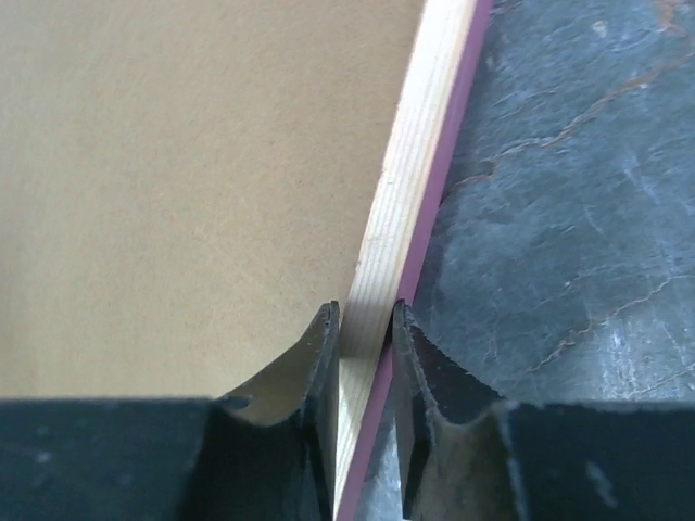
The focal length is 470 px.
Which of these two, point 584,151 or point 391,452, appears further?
point 391,452

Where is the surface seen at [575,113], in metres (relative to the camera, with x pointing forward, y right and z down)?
(0.140, 0.070, -0.045)

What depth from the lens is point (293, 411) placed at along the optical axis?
2.66 inches

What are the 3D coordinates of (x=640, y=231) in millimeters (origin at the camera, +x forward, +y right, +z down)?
(131, 85, -8)

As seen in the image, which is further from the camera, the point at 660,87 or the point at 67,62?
the point at 67,62

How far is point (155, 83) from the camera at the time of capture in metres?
0.199

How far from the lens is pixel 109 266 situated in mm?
208

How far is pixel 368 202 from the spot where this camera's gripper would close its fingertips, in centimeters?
3.8

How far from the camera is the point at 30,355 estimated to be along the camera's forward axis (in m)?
0.230

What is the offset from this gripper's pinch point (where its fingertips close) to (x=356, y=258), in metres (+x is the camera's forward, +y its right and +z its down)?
(0.011, -0.003, -0.018)

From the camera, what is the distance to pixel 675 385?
12.6 centimetres

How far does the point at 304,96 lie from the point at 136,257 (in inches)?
3.86

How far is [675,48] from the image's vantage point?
129 millimetres

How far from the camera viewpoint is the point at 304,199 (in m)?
0.169

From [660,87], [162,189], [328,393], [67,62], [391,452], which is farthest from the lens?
[67,62]

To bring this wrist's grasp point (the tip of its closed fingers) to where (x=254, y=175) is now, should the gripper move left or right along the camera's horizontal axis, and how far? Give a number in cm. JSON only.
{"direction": "left", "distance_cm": 4.1}

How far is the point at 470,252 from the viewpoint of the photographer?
0.152 m

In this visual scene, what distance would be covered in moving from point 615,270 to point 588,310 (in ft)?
0.046

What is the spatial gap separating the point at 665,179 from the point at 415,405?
10.9 centimetres

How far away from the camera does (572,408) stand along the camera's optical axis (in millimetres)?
33

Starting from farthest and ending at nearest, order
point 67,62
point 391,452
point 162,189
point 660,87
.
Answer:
point 67,62
point 162,189
point 391,452
point 660,87

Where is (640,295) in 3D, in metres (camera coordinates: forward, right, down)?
(0.131, 0.085, 0.010)

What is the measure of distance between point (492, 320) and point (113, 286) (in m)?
0.158

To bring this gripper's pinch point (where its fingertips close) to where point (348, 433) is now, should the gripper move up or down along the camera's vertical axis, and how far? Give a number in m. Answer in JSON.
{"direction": "down", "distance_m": 0.037}

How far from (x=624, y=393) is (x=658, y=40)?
0.339 ft

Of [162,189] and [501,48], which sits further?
[162,189]

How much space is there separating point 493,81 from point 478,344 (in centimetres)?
8.6
